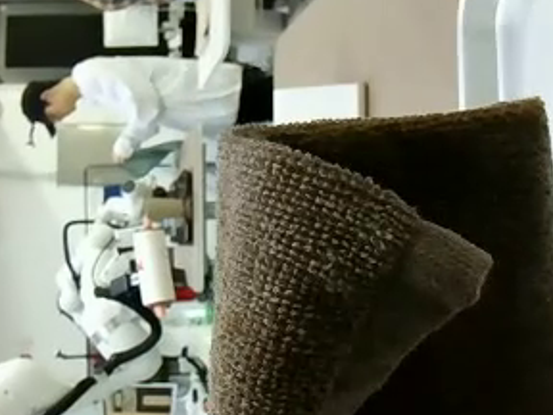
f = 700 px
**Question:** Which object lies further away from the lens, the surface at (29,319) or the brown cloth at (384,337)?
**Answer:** surface at (29,319)

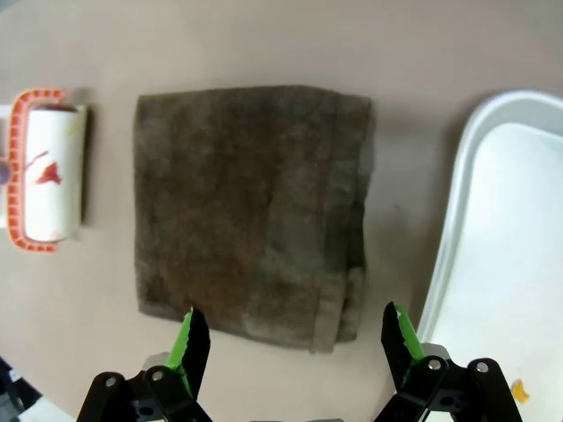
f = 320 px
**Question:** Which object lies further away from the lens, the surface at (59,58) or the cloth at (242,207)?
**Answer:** surface at (59,58)

